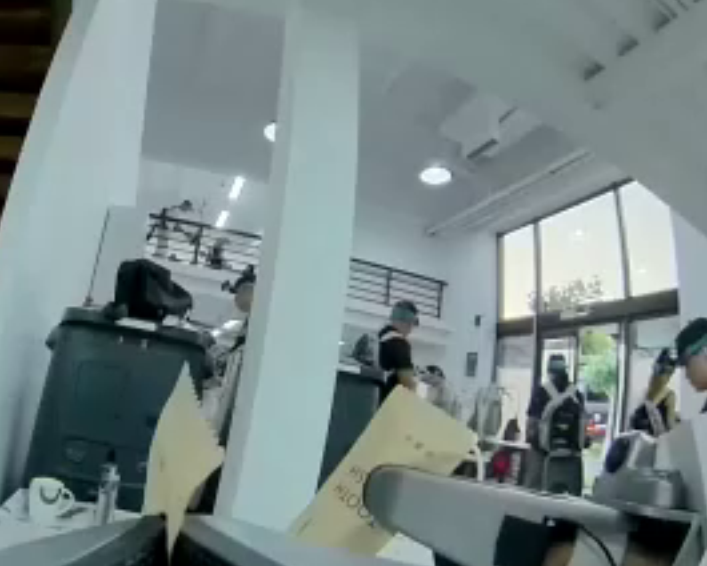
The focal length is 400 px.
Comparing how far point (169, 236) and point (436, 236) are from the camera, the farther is point (436, 236).
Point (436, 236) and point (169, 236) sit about 3.91 metres from each other.
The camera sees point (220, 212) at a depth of 5.28 metres.
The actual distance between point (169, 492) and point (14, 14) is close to 2.18 metres.
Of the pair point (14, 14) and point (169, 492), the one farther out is point (14, 14).
